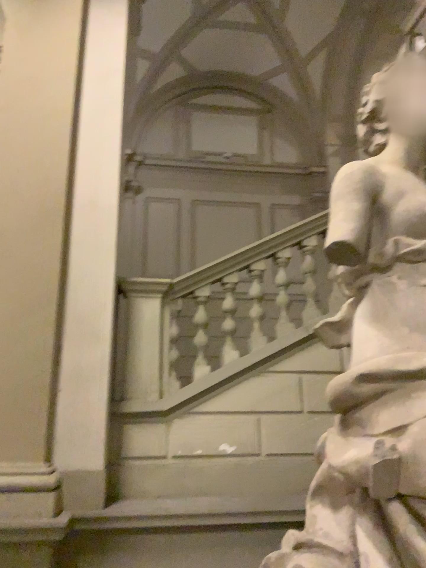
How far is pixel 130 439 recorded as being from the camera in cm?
336

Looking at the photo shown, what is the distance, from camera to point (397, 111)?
95.2 inches

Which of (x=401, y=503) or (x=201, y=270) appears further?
(x=201, y=270)

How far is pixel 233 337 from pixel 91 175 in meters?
1.63

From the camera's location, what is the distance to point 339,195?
2371 mm

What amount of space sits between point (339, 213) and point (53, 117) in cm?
224

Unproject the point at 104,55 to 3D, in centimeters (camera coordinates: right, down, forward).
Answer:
(-85, -175, 372)

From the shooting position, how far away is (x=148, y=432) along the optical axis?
339 centimetres

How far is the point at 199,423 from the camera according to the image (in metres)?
3.45

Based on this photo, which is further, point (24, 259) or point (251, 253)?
point (251, 253)

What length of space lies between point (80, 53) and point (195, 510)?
3.44m

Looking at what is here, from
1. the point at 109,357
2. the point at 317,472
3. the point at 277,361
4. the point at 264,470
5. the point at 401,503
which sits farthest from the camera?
the point at 277,361

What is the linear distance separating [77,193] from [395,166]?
2.13 metres

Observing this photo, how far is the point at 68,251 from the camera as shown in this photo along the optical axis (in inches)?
127

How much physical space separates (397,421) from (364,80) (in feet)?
5.86

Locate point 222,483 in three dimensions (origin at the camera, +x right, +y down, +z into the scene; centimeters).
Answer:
(7, 145, 333)

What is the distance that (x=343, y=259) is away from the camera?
7.45 ft

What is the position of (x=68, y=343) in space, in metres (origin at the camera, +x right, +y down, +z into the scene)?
(-0.95, 0.44, 3.13)

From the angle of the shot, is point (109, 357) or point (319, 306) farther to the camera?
point (319, 306)

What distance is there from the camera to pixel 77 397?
10.0 feet

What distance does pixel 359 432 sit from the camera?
1.92 m

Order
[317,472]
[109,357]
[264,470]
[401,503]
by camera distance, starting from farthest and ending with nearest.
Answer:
[264,470], [109,357], [317,472], [401,503]

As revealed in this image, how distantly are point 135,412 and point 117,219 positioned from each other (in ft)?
4.71
